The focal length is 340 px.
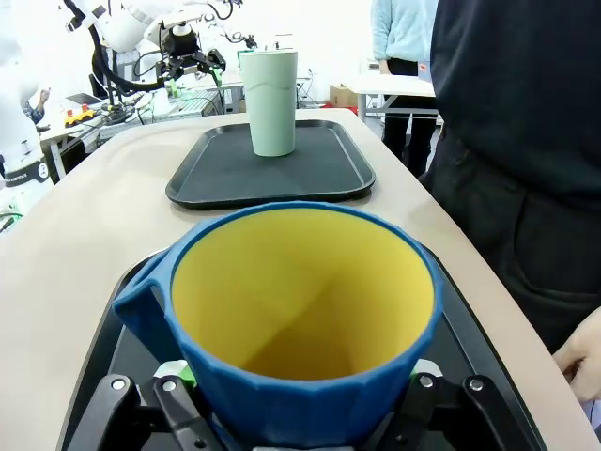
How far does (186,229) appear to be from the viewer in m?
0.347

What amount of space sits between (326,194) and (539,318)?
0.275 meters

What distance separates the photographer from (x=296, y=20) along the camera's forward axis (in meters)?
3.781

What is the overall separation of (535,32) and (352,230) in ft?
0.966

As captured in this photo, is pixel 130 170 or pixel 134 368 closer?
pixel 134 368

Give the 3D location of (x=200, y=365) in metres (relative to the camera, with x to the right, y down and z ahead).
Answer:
(-0.023, 0.030, 0.070)

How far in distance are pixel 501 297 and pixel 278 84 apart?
39.0cm

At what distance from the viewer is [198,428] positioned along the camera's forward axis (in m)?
0.073

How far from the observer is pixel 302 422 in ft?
0.229

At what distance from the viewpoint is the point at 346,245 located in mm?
120

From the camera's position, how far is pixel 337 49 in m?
4.215

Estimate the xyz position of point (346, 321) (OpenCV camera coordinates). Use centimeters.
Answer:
(1.8, 3.6, 13.2)

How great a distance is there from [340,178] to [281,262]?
0.323 m

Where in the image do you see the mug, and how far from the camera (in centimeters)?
[301,319], 13.9 centimeters

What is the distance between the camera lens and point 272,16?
3.634 m

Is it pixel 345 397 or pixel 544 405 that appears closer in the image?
pixel 345 397

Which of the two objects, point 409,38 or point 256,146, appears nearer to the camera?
point 256,146

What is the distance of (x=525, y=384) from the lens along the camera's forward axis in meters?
0.173
